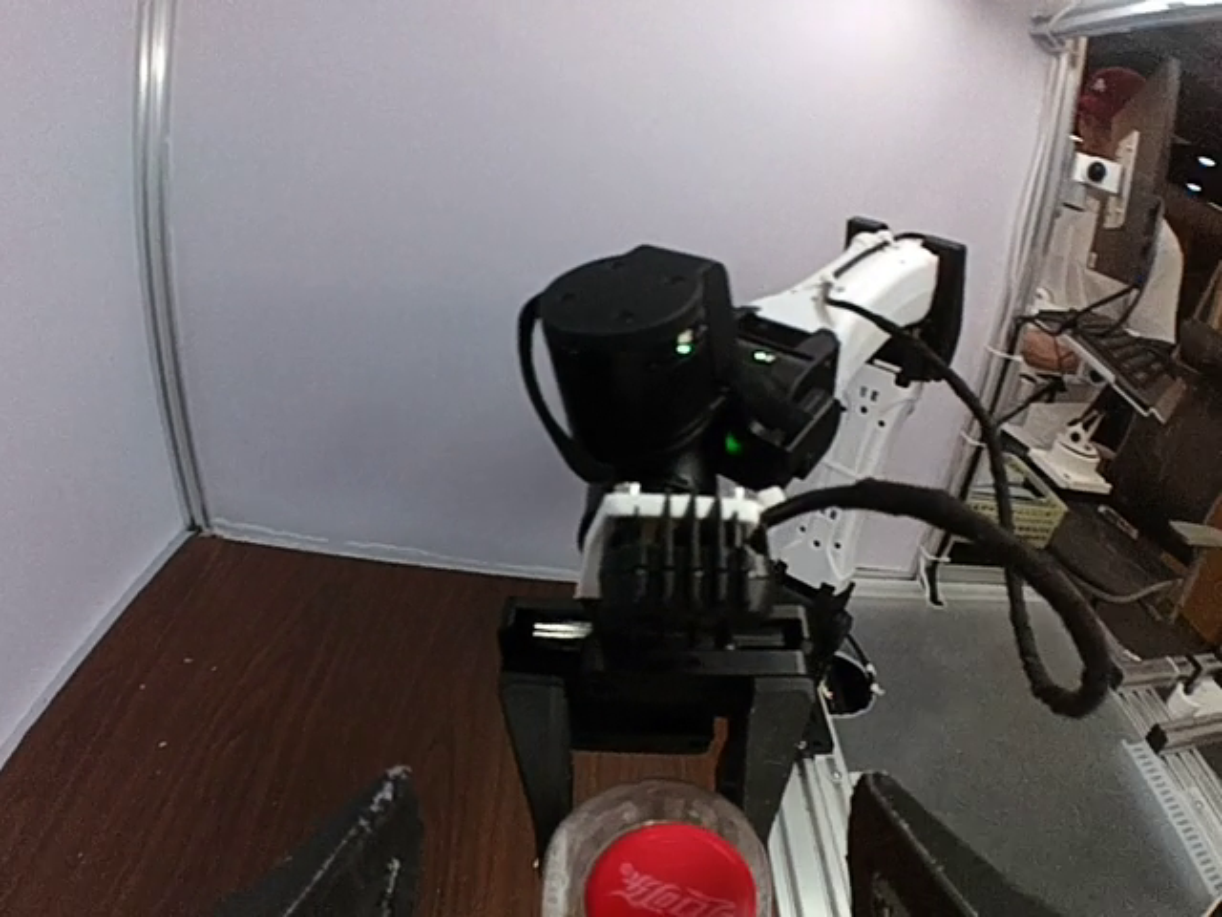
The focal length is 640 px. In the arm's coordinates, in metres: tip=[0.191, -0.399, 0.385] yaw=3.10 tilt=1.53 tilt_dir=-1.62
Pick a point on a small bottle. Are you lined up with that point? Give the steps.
Small bottle: pixel (655, 849)
Spot straight below the gripper: (630, 839)
Gap right in the picture ≈ 0.004 m
Gap up in the picture ≈ -0.002 m
Picture right, in the arm's axes = (cos(yaw), sin(yaw)) = (cos(3.10), sin(3.10)) = (-0.999, 0.042)
Picture up, in the arm's axes = (-sin(yaw), cos(yaw)) = (-0.042, -0.999)
Move = gap right · picture right + gap up · picture up = 0.004 · (-0.999, 0.042) + (-0.002) · (-0.042, -0.999) = (-0.004, 0.002) m
New position = tip + move = (0.191, -0.399) + (-0.004, 0.002) = (0.187, -0.397) m
Length of the move = √((-0.004)² + 0.002²) = 0.004 m
Lined up (within 0.02 m)? 0.004 < 0.02, so yes
